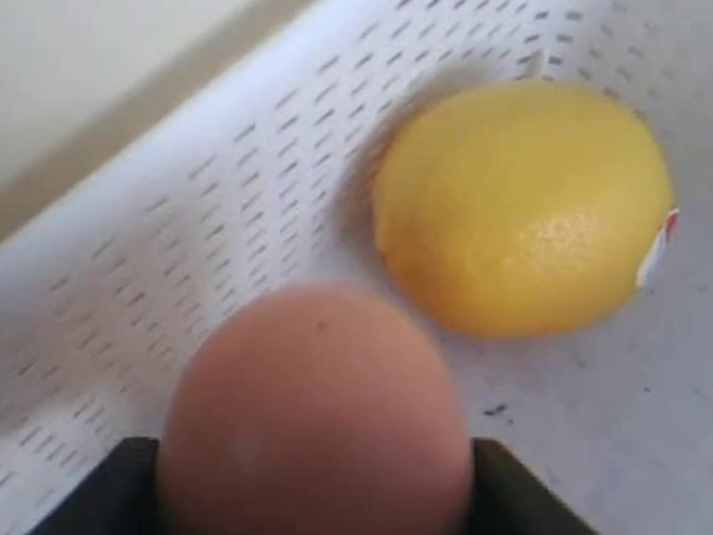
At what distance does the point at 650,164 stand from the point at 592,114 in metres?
0.015

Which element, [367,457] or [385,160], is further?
[385,160]

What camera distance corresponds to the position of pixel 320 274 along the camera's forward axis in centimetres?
20.6

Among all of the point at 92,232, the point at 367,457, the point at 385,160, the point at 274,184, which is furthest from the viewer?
the point at 385,160

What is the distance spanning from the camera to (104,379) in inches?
6.19

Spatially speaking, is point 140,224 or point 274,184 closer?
point 140,224

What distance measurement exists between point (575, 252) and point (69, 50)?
101 millimetres

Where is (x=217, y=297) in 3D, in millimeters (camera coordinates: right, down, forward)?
(-30, 6, 175)

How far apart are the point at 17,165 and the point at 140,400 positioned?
0.077 meters

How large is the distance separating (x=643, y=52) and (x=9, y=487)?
6.81 inches

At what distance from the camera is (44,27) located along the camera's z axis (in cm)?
10.1

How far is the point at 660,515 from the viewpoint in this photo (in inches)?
7.49

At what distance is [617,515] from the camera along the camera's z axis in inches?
7.45

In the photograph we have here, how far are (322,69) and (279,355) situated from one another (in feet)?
0.198

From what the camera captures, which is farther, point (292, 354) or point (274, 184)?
point (274, 184)

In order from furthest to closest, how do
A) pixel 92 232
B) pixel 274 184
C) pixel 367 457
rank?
pixel 274 184 > pixel 92 232 > pixel 367 457

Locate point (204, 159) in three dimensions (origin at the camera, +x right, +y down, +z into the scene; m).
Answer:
(-0.024, -0.017, 0.129)

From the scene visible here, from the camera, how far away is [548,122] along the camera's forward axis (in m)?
0.169

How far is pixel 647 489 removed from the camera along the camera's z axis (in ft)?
0.631

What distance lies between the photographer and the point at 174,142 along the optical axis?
12.0 cm

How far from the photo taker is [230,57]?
0.135 meters

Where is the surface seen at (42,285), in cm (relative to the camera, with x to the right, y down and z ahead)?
(-4.6, 0.3, 11.8)

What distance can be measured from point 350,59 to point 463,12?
38 millimetres
